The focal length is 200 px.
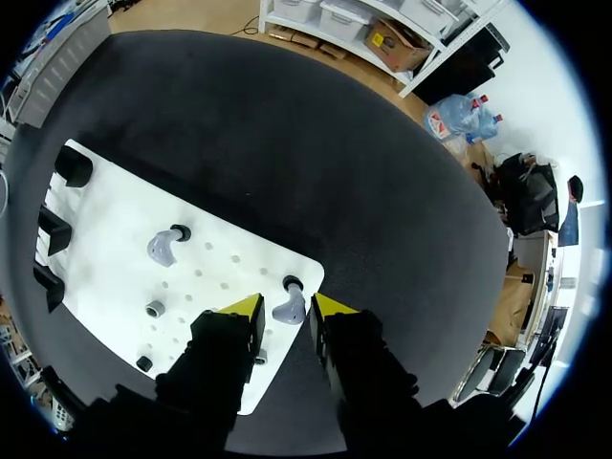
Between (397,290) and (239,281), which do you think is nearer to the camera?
(239,281)

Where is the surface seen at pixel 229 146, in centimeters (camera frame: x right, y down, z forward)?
(-4.7, -5.6, 13.6)

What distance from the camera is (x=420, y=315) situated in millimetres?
153

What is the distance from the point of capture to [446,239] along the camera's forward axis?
0.537 feet

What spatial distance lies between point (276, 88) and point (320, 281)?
0.159 metres

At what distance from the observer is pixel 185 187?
129 mm

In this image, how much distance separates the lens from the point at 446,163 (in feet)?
0.565

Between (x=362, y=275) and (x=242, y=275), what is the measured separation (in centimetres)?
8.8

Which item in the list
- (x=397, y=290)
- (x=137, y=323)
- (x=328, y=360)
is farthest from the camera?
(x=397, y=290)

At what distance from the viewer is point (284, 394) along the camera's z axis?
0.126 metres

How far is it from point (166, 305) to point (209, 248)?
0.055 metres

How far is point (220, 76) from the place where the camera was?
0.138 metres

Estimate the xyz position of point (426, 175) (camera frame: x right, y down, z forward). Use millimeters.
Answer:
(130, -47, 164)

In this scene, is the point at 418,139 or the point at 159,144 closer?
the point at 159,144

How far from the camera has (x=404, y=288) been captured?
15.1cm

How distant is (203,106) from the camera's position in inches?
5.29

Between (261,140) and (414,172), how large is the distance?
0.456ft

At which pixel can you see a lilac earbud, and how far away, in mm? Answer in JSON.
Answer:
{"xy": [289, 309], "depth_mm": 93}
